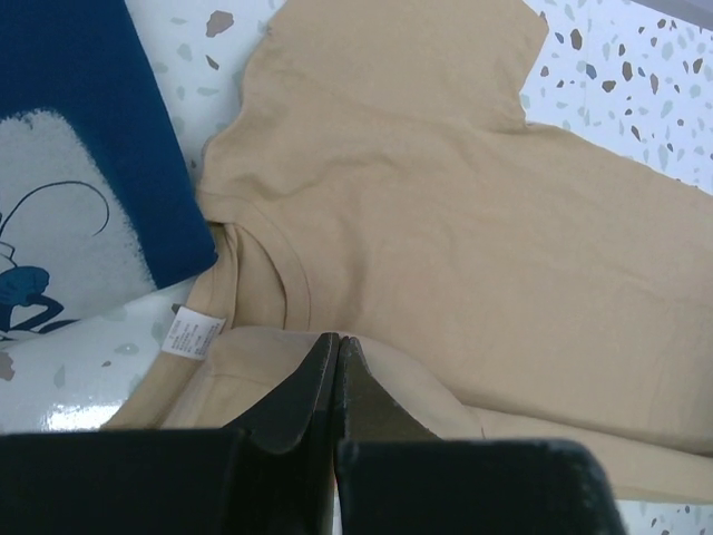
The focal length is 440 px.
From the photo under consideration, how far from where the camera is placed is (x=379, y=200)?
1.085ft

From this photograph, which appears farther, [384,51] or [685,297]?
[685,297]

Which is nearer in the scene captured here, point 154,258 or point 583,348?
point 154,258

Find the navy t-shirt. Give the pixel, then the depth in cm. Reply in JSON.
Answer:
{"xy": [78, 112], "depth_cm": 22.6}

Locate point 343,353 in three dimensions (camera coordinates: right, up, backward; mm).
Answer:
(-6, -23, -121)

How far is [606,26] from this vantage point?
0.415m

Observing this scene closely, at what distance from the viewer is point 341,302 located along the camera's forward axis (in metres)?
0.322

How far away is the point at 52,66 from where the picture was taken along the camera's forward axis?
0.732 ft

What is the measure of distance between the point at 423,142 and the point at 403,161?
0.024 m

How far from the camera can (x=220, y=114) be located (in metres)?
0.286

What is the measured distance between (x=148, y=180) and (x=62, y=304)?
0.080m

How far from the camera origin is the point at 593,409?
0.424m

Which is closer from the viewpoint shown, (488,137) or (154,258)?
(154,258)

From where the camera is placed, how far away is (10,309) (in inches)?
8.57

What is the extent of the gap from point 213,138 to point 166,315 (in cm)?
11.6

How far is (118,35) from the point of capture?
0.764 ft

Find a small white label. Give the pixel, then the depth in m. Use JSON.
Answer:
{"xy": [192, 332], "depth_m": 0.270}

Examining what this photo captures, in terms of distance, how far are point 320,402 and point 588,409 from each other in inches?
16.55

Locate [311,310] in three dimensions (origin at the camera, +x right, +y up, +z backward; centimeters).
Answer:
(-3.8, -2.8, -31.4)
